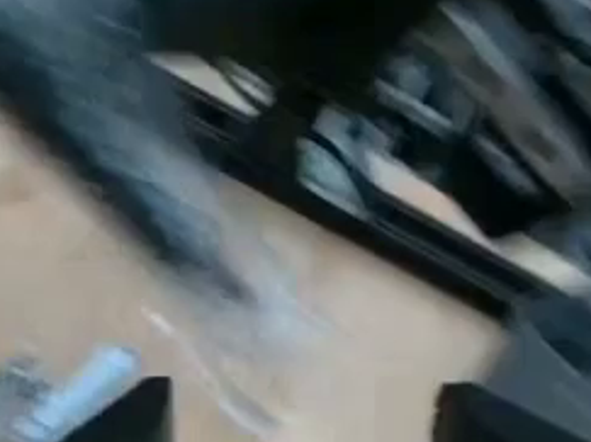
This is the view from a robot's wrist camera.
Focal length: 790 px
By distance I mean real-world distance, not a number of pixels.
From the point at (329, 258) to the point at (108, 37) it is 443 mm.
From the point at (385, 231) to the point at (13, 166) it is 276 mm.
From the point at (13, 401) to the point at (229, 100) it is 354 mm.
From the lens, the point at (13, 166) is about 465 mm away.
